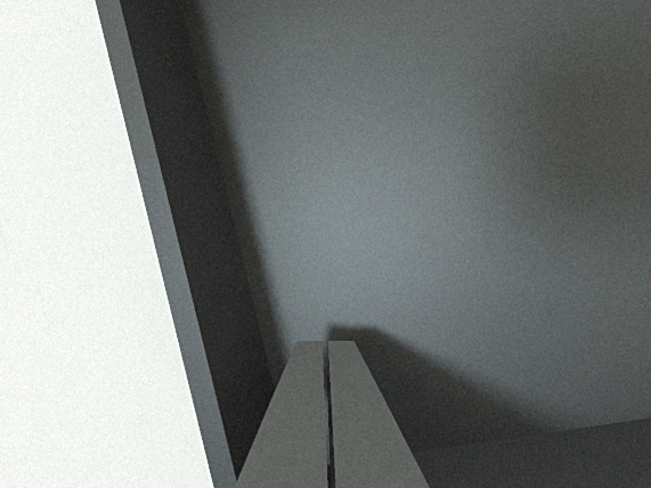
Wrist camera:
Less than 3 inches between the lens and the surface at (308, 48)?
No.
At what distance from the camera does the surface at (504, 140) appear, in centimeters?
The surface at (504, 140) sits about 11.3 centimeters away.
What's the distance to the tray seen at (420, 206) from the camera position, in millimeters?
Its depth is about 117 millimeters.
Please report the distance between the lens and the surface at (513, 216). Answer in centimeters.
Estimated at 11.4 centimeters.
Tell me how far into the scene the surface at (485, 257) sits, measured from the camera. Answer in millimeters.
115 millimeters.
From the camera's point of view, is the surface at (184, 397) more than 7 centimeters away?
Yes.
